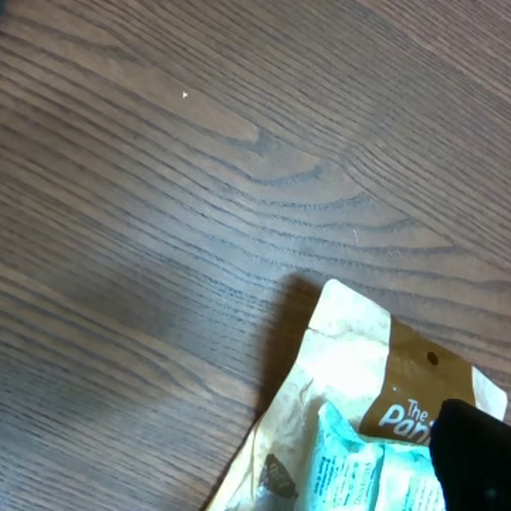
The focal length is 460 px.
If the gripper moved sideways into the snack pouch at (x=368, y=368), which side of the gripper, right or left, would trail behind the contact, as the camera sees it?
Left

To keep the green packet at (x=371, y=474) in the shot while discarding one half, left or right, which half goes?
Left

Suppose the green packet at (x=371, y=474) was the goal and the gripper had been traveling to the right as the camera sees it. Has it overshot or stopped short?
Stopped short

